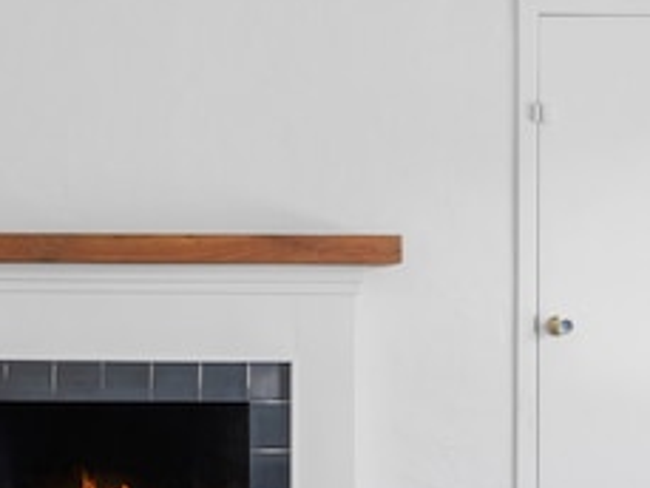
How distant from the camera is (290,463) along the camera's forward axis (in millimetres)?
3635

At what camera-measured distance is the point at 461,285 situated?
3.89 m

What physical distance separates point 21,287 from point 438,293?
1318mm

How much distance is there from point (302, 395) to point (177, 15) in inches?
49.7

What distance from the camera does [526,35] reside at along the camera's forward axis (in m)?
3.98

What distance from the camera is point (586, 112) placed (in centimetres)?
400

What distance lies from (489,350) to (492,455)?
0.33 meters

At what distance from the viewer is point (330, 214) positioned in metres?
3.84

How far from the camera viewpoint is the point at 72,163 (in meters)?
3.69

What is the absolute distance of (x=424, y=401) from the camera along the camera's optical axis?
3.85 metres

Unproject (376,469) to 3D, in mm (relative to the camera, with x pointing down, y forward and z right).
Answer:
(717, 3806, 158)

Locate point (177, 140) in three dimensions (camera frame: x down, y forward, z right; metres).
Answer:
(-0.33, 3.76, -0.47)

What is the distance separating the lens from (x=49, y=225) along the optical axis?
12.0ft

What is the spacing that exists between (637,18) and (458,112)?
2.09 feet

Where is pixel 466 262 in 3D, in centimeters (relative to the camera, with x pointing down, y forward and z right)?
(6, 390, 44)

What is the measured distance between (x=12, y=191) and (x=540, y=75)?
1.71 m

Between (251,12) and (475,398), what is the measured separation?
142 cm

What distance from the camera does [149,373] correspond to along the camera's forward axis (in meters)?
3.59
